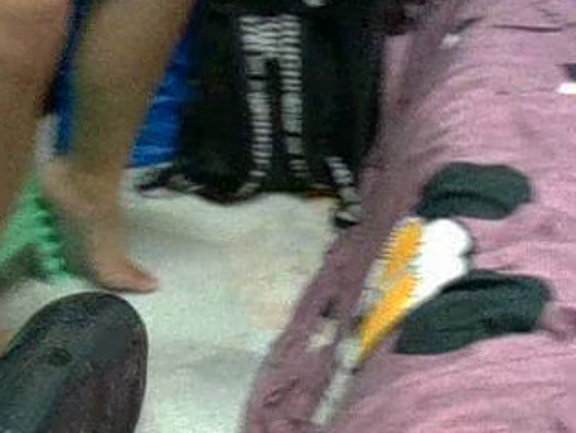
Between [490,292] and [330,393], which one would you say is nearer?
[490,292]

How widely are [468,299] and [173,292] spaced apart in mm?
765

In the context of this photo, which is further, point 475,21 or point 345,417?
point 475,21

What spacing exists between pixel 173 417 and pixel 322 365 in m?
0.197

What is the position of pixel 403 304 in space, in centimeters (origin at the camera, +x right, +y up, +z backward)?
(7.6, -5.8, -48.6)

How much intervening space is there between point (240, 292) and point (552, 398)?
2.818ft

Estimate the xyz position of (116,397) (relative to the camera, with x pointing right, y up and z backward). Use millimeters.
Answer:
(-21, -22, -90)

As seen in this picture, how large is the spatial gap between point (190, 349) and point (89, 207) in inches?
9.49

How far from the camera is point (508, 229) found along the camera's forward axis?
518 millimetres

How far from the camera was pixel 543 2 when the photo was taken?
1025 millimetres

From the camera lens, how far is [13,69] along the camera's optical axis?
0.644 m

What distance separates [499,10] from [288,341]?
525mm

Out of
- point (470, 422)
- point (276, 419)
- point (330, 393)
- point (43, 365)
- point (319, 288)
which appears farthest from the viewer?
point (319, 288)

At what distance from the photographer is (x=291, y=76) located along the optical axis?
1.309m

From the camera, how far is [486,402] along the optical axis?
13.35 inches

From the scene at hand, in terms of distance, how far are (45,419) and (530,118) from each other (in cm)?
68.6

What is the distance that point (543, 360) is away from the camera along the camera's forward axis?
37.4 centimetres

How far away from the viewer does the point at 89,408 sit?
7.9cm

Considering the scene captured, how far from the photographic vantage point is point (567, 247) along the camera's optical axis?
18.71 inches

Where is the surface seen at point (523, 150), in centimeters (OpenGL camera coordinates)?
(20.0, 5.6, -63.6)

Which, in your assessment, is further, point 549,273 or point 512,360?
point 549,273

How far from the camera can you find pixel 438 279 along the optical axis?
48.3cm

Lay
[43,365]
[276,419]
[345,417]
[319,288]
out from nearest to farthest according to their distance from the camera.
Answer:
1. [43,365]
2. [345,417]
3. [276,419]
4. [319,288]
